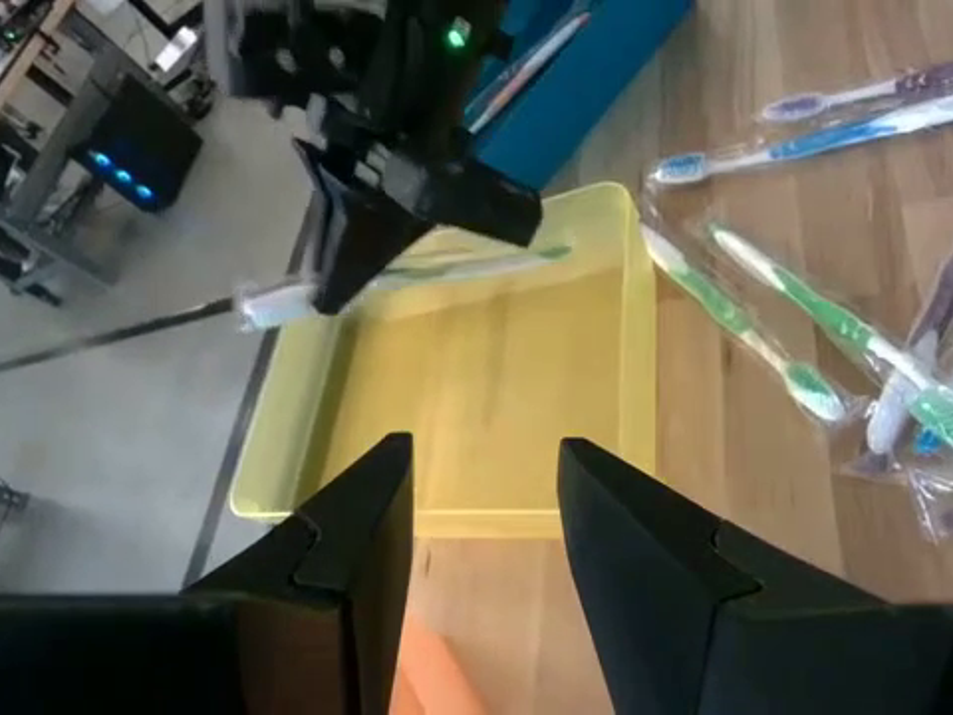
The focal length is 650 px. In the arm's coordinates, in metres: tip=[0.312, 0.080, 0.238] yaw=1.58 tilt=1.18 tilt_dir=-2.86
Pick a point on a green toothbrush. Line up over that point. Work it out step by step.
Green toothbrush: pixel (942, 408)
Going straight down, the gripper lands: below the image
Offset right in the image ≈ 0.103 m
Offset up in the image ≈ 0.102 m
Image right, in the arm's axes = (cos(yaw), sin(yaw)) = (cos(1.58), sin(1.58)) = (-0.009, 1.000)
Image up, in the arm's axes = (-sin(yaw), cos(yaw)) = (-1.000, -0.009)
Move = offset right × image right + offset up × image up = 0.103 × (-0.009, 1.000) + 0.102 × (-1.000, -0.009) = (-0.103, 0.102) m
New position = tip + move = (0.312, 0.080) + (-0.103, 0.102) = (0.209, 0.182) m
Length of the move = √((-0.103)² + 0.102²) = 0.145 m
Already lined up (within 0.02 m)? 0.145 ≥ 0.02, so no
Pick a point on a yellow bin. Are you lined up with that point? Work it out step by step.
Yellow bin: pixel (497, 366)
Going straight down, the gripper lands: below the image
Offset right in the image ≈ -0.100 m
Offset up in the image ≈ 0.235 m
Image right, in the arm's axes = (cos(yaw), sin(yaw)) = (cos(1.58), sin(1.58)) = (-0.009, 1.000)
Image up, in the arm's axes = (-sin(yaw), cos(yaw)) = (-1.000, -0.009)
Move = offset right × image right + offset up × image up = -0.100 × (-0.009, 1.000) + 0.235 × (-1.000, -0.009) = (-0.234, -0.102) m
New position = tip + move = (0.312, 0.080) + (-0.234, -0.102) = (0.078, -0.022) m
Length of the move = √((-0.234)² + (-0.102)²) = 0.255 m
Lined up (within 0.02 m)? 0.255 ≥ 0.02, so no
